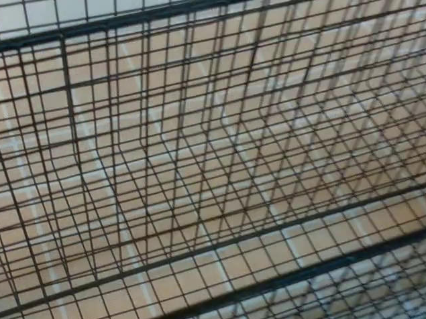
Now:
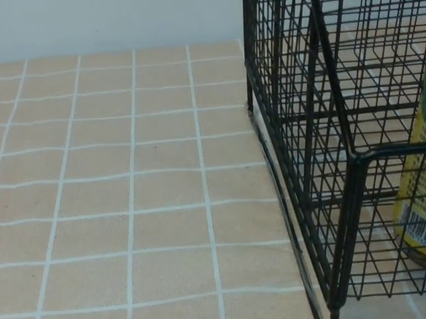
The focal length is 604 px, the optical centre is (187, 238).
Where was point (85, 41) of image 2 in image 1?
out of view
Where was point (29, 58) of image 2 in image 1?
out of view
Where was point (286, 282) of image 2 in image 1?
out of view
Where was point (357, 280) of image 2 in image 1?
out of view
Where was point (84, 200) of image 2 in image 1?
out of view
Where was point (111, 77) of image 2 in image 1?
out of view
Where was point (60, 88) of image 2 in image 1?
out of view
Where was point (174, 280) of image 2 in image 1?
out of view
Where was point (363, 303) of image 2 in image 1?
out of view
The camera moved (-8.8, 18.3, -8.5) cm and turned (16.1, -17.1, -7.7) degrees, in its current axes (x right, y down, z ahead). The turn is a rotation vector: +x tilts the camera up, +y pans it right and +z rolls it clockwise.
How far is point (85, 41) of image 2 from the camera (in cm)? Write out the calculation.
In image 1: out of view, so can't triangulate
Estimated depth ≈ 55.0 cm
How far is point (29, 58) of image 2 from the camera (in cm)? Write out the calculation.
In image 1: out of view, so can't triangulate
Estimated depth ≈ 55.4 cm
